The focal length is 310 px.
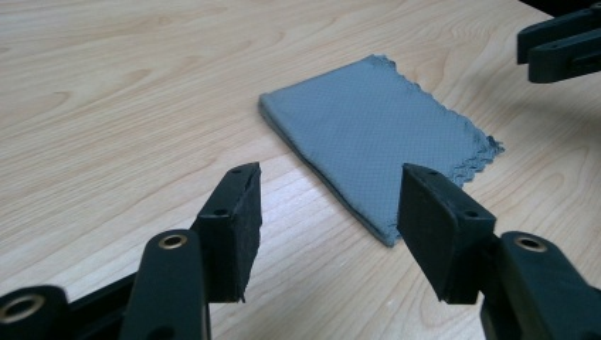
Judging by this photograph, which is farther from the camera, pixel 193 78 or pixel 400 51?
pixel 400 51

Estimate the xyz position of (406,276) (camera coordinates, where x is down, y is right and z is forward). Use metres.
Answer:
(0.051, 0.050, 0.147)

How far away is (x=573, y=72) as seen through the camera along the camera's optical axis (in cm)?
18.7

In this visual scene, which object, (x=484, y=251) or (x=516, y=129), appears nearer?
(x=484, y=251)

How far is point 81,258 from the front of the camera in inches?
5.18

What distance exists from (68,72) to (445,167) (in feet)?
0.827

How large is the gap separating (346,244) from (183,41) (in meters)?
0.199

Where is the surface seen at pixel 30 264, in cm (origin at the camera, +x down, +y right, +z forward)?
(3.9, -11.3, 12.7)

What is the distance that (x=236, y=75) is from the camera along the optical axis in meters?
0.223

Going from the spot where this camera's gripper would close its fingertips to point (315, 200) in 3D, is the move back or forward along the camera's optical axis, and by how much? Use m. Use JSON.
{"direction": "forward", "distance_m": 0.053}

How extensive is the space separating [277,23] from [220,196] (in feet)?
0.804

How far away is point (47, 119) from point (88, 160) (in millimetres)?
43

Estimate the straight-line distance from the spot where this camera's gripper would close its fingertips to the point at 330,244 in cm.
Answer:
4.9

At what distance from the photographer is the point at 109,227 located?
0.465ft

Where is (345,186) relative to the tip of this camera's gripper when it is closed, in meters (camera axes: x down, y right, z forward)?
(0.001, 0.015, 0.059)

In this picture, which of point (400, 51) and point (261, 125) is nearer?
point (261, 125)

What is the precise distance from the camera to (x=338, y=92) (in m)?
0.226

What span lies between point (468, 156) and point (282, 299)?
15.1 centimetres

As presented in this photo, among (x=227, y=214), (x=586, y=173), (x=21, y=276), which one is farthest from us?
(x=586, y=173)

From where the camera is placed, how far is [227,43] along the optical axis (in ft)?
0.813

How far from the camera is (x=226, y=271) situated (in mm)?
70

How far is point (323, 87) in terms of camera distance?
0.228 metres

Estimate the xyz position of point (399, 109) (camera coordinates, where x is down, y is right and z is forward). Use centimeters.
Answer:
(-4.4, 7.2, 22.5)

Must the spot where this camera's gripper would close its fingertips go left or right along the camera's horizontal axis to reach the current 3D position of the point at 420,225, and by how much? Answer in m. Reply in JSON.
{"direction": "right", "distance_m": 0.023}

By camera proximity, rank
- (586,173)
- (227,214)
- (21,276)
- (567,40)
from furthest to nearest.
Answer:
(586,173)
(567,40)
(21,276)
(227,214)

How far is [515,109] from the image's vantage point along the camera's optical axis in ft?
0.808

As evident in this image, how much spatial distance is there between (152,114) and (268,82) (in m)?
0.082
